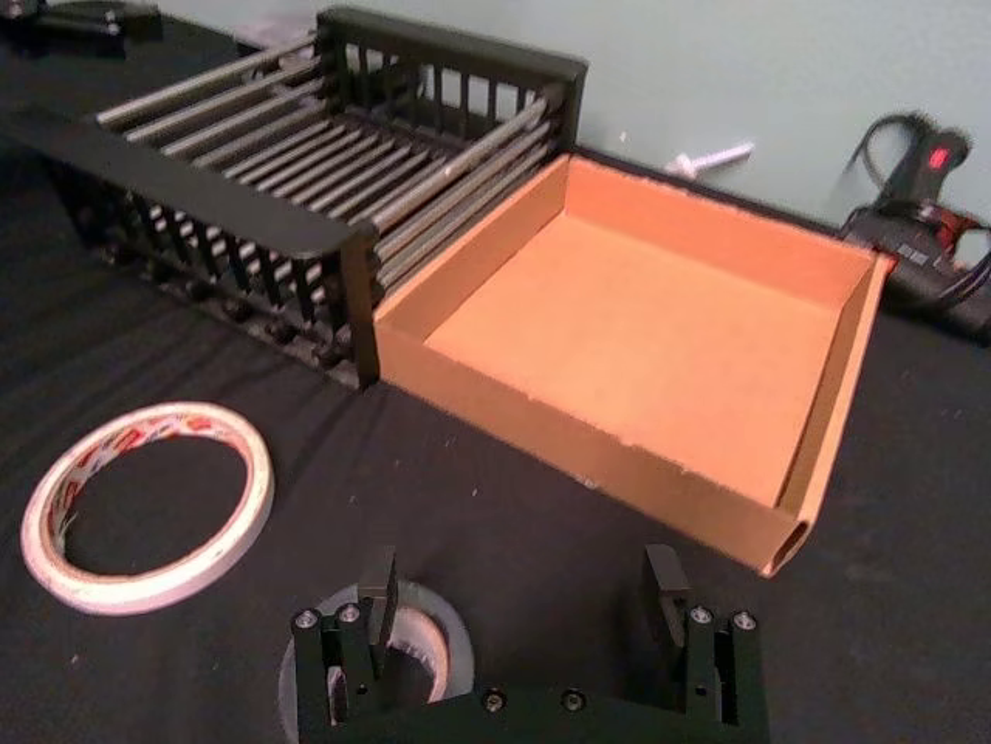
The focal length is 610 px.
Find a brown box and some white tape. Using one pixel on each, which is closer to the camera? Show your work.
Brown box: pixel (658, 340), depth: about 33.3 cm
White tape: pixel (90, 592), depth: about 21.2 cm
Compare the depths: 21.2 < 33.3
Closer: white tape
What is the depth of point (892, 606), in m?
0.23
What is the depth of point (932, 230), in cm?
34.1
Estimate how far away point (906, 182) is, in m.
0.36
